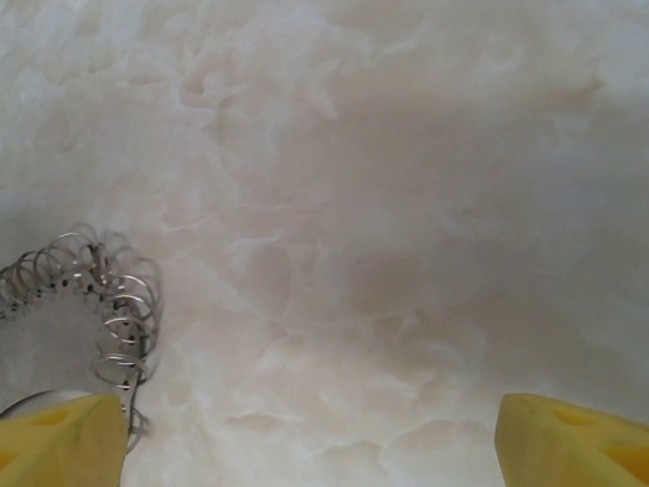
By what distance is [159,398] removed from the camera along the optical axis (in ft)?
0.635

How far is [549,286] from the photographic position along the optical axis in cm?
14.0

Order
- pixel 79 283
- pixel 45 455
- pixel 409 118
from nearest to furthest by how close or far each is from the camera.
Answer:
pixel 45 455 → pixel 409 118 → pixel 79 283

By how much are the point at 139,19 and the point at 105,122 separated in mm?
56

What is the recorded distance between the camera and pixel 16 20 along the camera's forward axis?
296 mm

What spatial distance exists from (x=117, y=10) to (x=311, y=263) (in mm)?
186

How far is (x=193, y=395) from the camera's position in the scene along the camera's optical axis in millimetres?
187

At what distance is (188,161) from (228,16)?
0.225 feet

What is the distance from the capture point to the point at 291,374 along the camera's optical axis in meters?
0.170

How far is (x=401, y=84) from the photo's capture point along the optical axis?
0.564 feet

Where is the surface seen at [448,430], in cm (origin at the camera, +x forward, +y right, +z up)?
(14.5, 3.7, -5.5)

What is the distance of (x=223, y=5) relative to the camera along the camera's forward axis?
21.8 centimetres

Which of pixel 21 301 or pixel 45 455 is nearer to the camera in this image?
pixel 45 455

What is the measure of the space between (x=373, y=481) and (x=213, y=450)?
6.2cm

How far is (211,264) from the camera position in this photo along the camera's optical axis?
19.5 cm

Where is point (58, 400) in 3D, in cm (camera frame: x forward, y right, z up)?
(21.8, -12.1, -7.2)

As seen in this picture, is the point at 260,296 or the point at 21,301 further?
the point at 21,301

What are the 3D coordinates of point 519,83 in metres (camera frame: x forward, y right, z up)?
(0.154, 0.062, 0.051)

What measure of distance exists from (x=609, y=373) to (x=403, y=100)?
0.105 m

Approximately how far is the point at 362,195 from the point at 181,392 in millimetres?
104

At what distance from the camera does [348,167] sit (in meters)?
0.175

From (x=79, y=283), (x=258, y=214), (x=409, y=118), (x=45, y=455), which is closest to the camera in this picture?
(x=45, y=455)
